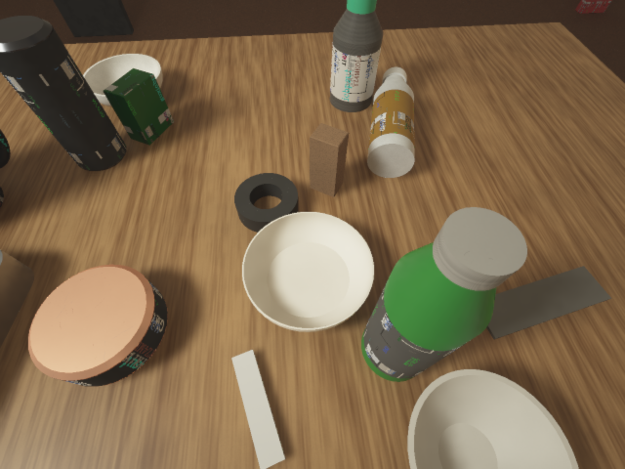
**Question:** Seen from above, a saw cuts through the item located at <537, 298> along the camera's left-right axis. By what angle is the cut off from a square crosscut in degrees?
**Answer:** 72°

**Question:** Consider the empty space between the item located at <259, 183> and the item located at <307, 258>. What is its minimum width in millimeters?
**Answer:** 6 millimetres

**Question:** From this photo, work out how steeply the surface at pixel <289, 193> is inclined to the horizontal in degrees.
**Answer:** 0°

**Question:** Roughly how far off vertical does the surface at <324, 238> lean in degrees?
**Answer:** 55°

